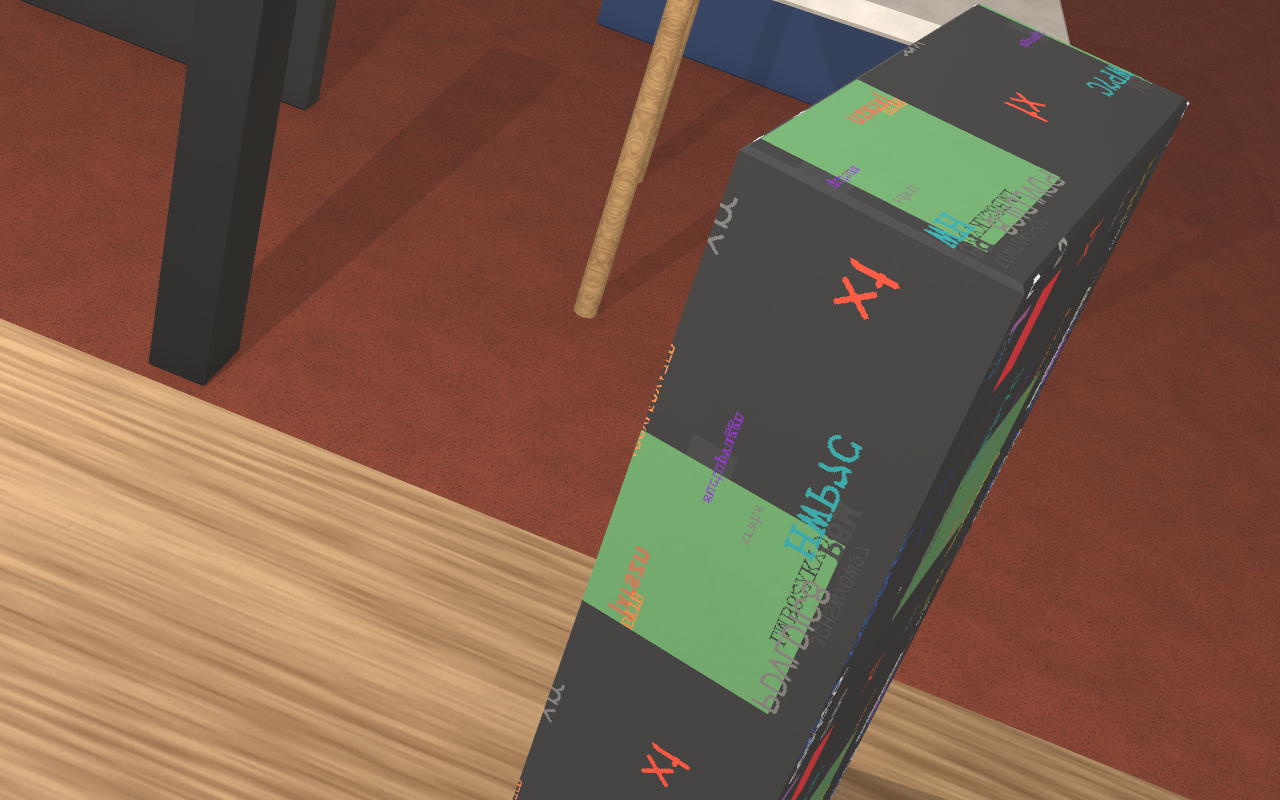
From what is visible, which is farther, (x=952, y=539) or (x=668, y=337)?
(x=668, y=337)

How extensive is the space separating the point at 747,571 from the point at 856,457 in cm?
2.6

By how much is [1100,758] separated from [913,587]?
1337 mm

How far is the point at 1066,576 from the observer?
1725 mm

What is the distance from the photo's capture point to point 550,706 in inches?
9.83

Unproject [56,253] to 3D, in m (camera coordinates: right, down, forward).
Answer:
(-0.613, -0.154, 1.689)

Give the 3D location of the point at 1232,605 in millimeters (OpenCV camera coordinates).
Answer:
(652, 226, 1769)

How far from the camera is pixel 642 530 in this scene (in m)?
0.227

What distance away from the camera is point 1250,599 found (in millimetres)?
1788

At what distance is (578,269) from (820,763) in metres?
1.709

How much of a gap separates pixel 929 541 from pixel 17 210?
1669 mm

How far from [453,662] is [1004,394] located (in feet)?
0.556

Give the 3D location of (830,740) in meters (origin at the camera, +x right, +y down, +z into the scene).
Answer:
(0.032, 0.056, 0.266)

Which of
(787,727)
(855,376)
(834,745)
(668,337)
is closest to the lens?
(855,376)

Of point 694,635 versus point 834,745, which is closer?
point 694,635

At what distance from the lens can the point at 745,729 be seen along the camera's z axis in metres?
0.232

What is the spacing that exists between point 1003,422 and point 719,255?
0.071 m

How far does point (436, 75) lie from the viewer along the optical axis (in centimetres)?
229.5

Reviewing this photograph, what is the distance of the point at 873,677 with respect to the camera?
281 mm

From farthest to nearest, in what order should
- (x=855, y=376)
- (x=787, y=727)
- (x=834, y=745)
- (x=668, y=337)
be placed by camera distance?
(x=668, y=337) → (x=834, y=745) → (x=787, y=727) → (x=855, y=376)

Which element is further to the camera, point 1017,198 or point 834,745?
point 834,745

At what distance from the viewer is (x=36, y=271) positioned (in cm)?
165.4

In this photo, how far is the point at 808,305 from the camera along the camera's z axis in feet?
0.655
